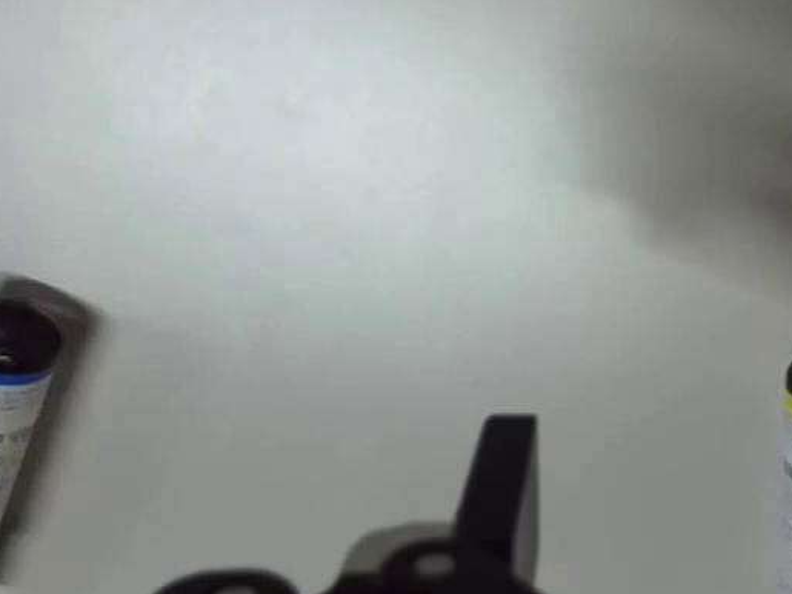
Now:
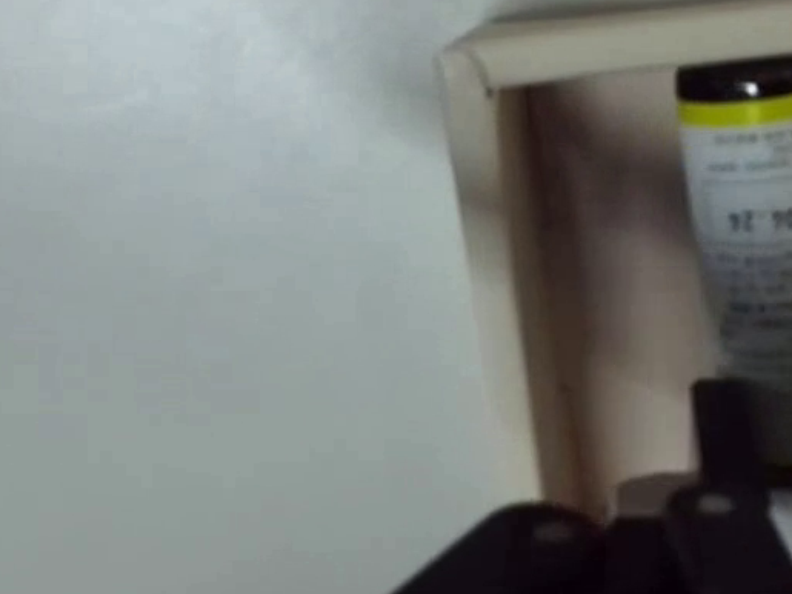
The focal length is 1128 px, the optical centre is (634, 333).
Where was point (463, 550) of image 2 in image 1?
on the gripper
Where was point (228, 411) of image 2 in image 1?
out of view
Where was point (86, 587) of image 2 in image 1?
out of view
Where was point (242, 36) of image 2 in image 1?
out of view
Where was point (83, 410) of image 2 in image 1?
out of view
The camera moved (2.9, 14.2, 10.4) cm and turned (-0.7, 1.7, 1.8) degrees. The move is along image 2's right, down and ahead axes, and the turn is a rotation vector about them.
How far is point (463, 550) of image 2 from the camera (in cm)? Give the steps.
In image 1: it moves with the camera, so can't triangulate
Depth ≈ 11.7 cm
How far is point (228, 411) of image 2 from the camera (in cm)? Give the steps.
In image 1: out of view, so can't triangulate
Depth ≈ 20.1 cm
